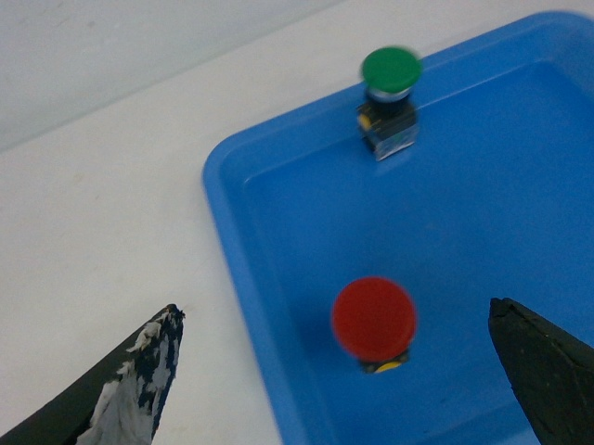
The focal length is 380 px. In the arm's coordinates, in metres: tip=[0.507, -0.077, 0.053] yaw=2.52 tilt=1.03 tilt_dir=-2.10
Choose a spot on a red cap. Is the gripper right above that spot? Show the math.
Red cap: pixel (374, 315)
Going straight down, the gripper lands at: (356, 355)
Offset right in the image: about 0.010 m
Offset up in the image: about 0.016 m
Image right, in the arm's axes = (cos(yaw), sin(yaw)) = (cos(2.52), sin(2.52)) = (-0.813, 0.582)
Image up, in the arm's axes = (-sin(yaw), cos(yaw)) = (-0.582, -0.813)
Move = offset right * image right + offset up * image up = 0.010 * (-0.813, 0.582) + 0.016 * (-0.582, -0.813) = (-0.017, -0.007) m
New position = tip + move = (0.507, -0.077) + (-0.017, -0.007) = (0.490, -0.084) m
Length of the move = sqrt((-0.017)^2 + (-0.007)^2) = 0.018 m
Lined up (within 0.02 m)? 0.018 < 0.02, so yes
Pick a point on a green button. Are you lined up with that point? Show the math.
Green button: pixel (391, 69)
Going straight down, the gripper lands at: (356, 355)
Offset right in the image: about 0.034 m
Offset up in the image: about 0.165 m
Image right, in the arm's axes = (cos(yaw), sin(yaw)) = (cos(2.52), sin(2.52)) = (-0.813, 0.582)
Image up, in the arm's axes = (-sin(yaw), cos(yaw)) = (-0.582, -0.813)
Move = offset right * image right + offset up * image up = 0.034 * (-0.813, 0.582) + 0.165 * (-0.582, -0.813) = (-0.124, -0.114) m
New position = tip + move = (0.507, -0.077) + (-0.124, -0.114) = (0.383, -0.191) m
Length of the move = sqrt((-0.124)^2 + (-0.114)^2) = 0.168 m
Lined up (within 0.02 m)? 0.168 >= 0.02, so no
